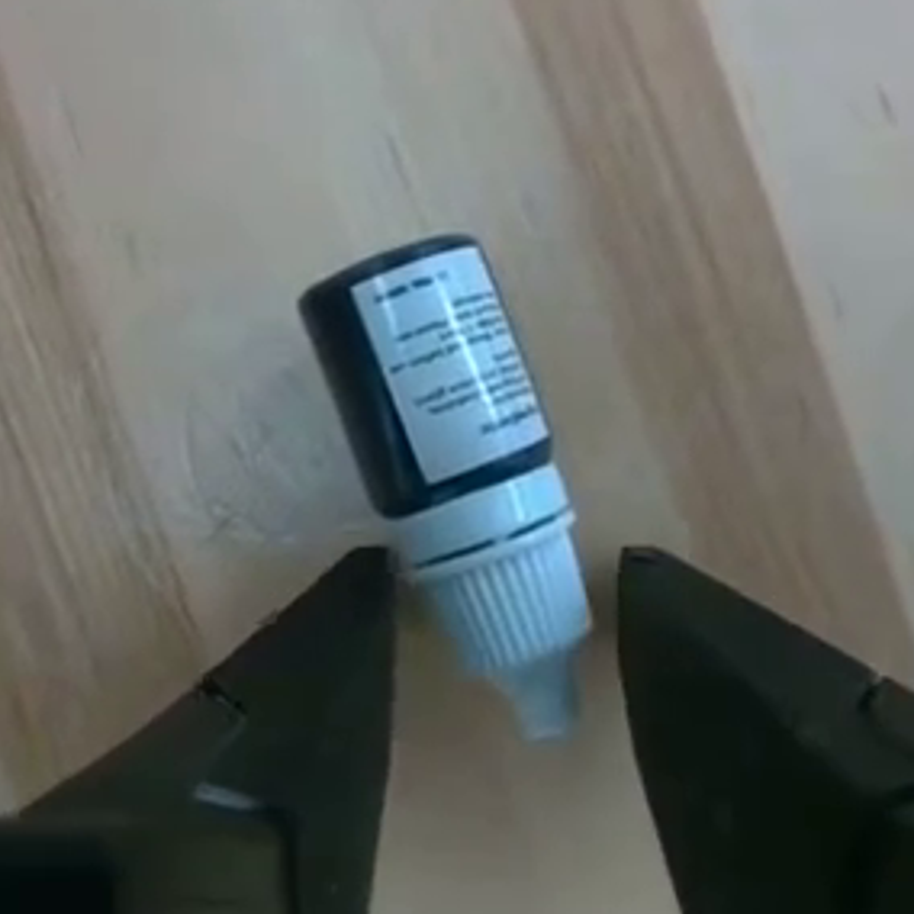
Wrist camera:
<question>Give me the width of the white cap located at <490, 561>, please.</question>
<answer>1.3 cm.</answer>
<question>From where this photo was taken, how far away is the small dark food coloring bottle located at <407, 320>?
A) 4.8 cm B) 18.9 cm C) 9.6 cm D) 37.4 cm</question>
<answer>C)</answer>
<question>How long is the small dark food coloring bottle located at <407, 320>?
A) 5.0 cm B) 2.0 cm C) 3.2 cm D) 7.9 cm</question>
<answer>A)</answer>
